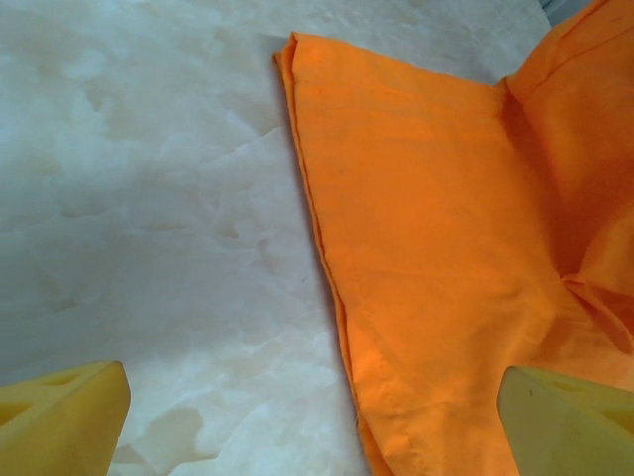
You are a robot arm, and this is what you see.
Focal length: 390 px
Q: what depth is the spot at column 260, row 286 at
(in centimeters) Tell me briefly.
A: In camera coordinates, the spot at column 260, row 286 has a depth of 21.8 cm.
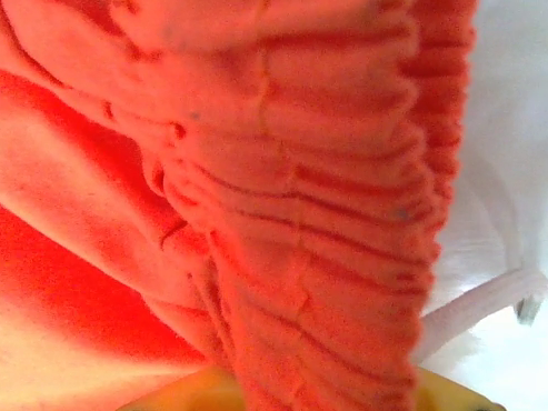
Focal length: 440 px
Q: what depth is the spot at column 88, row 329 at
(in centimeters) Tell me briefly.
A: In camera coordinates, the spot at column 88, row 329 has a depth of 10.2 cm.
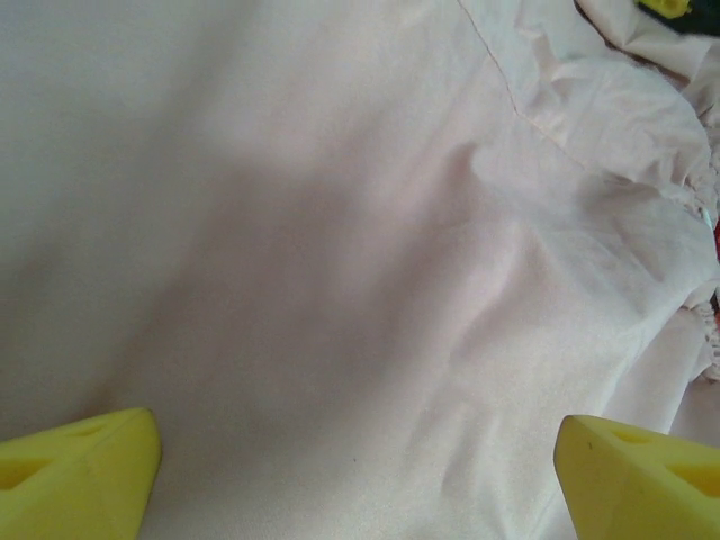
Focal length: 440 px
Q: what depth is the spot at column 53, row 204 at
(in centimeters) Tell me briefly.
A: In camera coordinates, the spot at column 53, row 204 has a depth of 9.5 cm.
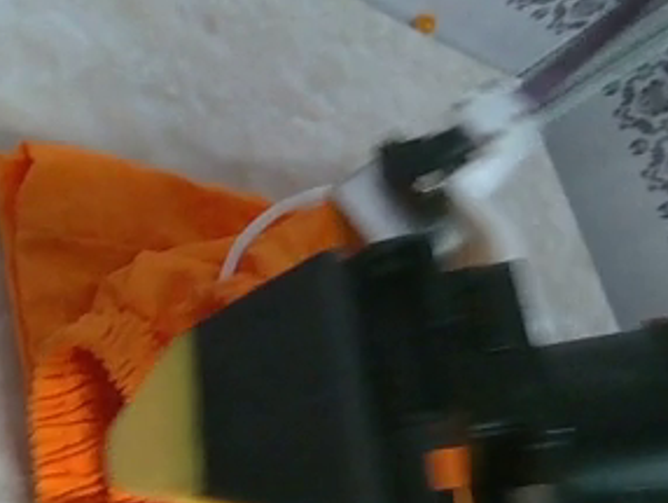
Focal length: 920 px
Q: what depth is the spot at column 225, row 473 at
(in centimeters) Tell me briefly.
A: In camera coordinates, the spot at column 225, row 473 has a depth of 17.7 cm.
